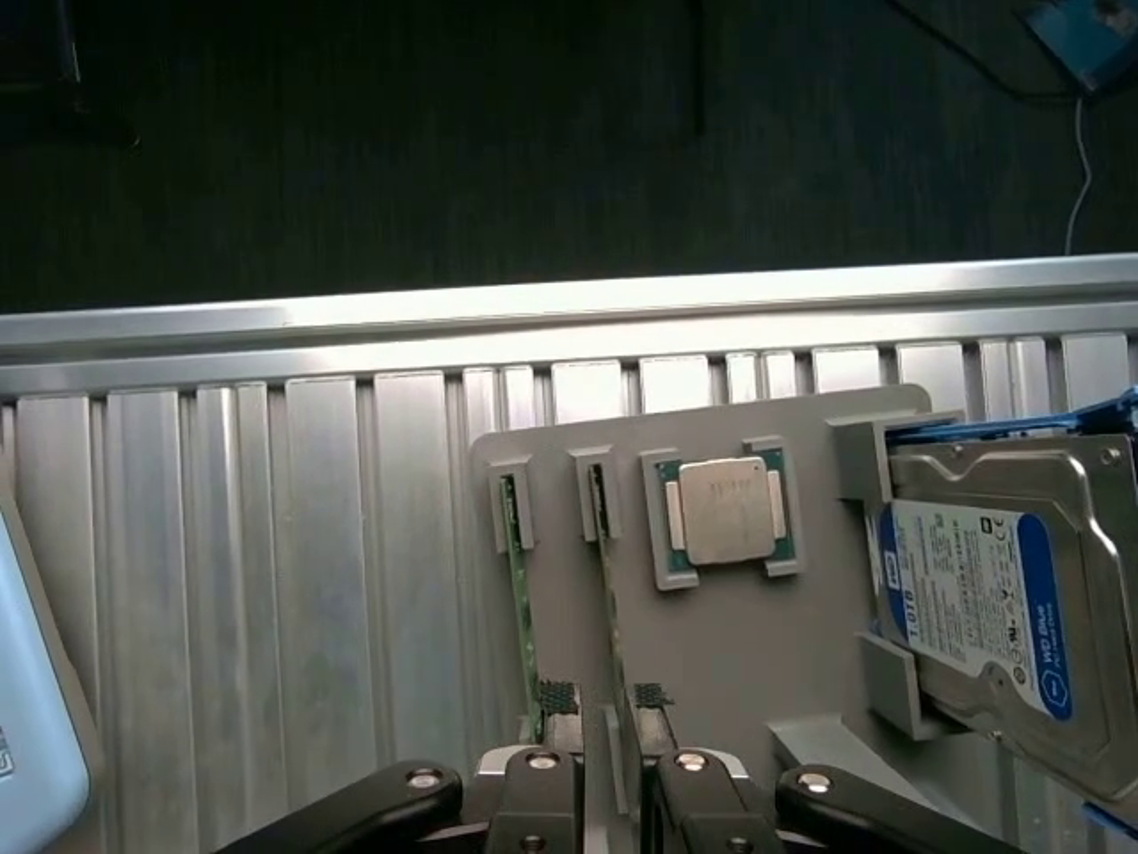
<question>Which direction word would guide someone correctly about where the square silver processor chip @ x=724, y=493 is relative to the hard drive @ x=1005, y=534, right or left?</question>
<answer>left</answer>
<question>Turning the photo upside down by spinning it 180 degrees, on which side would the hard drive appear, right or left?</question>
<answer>left</answer>
